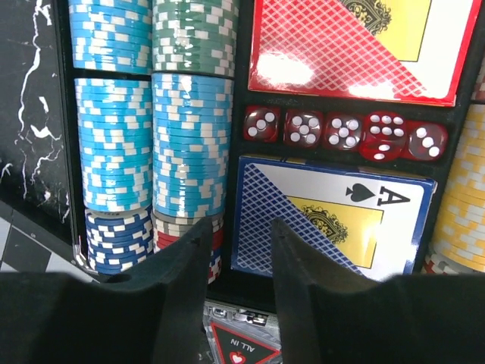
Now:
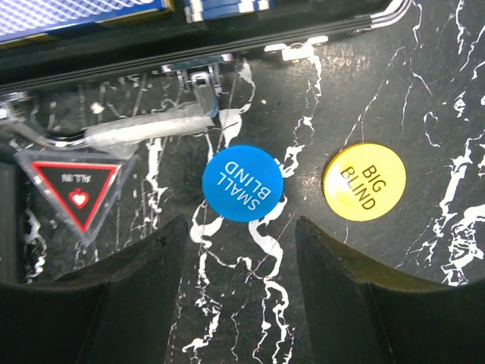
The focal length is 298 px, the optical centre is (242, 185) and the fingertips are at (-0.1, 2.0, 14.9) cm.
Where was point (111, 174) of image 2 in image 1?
[273, 354]
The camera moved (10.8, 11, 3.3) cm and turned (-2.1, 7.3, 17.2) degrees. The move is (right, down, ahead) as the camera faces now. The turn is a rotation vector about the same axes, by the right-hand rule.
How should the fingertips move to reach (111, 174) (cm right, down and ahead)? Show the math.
Same point in image 1: (273, 354)
Lens distortion: small
Without the rotation = (273, 354) rotated by (2.1, -7.3, -17.2) degrees = (281, 327)
Shift in x = 281 - 111 = 170 px
Pixels from centre = 281 - 242 = 39 px
Depth = (focal length * move right - pixels from centre * move ahead) / shift = (298 * 10.8 - 39 * 3.3) / 170 = (3218.4 - 128.7) / 170 = 3089.7 / 170 = 18.2 cm
Right of the camera = (x - centre x) * depth / focal length = (111 - 242) * 18.2 / 298 = -8.0 cm
Down from the camera = (y - centre y) * depth / focal length = (174 - 185) * 18.2 / 298 = -0.7 cm
From the fingertips = (right, down, depth) - fingertips = (-8.0, -0.7, 18.2) - (-0.1, 2.0, 14.9) = (-7.9, -2.7, 3.3) cm
Between the fingers? no
